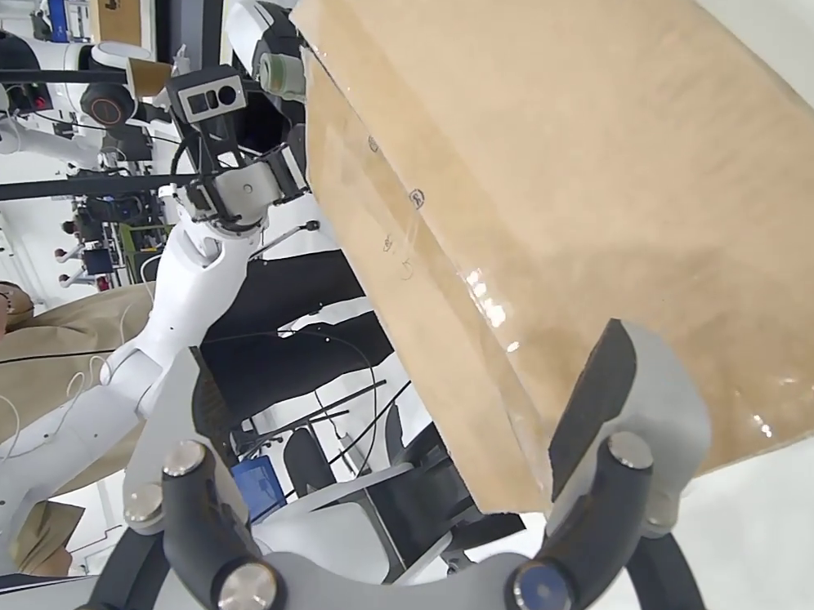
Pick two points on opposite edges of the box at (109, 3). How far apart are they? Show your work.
True size ≈ 16.4 cm
Edges: (89, 5), (139, 2)
Size in the image = √((139 − 89)² + (5 − 2)²) = 50 px
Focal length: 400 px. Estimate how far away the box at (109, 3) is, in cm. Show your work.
Distance from the camera = focal length × true size / size in the image = 400 × 16.4 / 50 = 131.2 cm
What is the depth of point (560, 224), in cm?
15.3
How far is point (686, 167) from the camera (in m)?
0.122
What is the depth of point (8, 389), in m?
0.534
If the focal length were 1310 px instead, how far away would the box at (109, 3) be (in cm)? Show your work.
Distance from the camera = focal length × true size / size in the image = 1310 × 16.4 / 50 = 429.7 cm
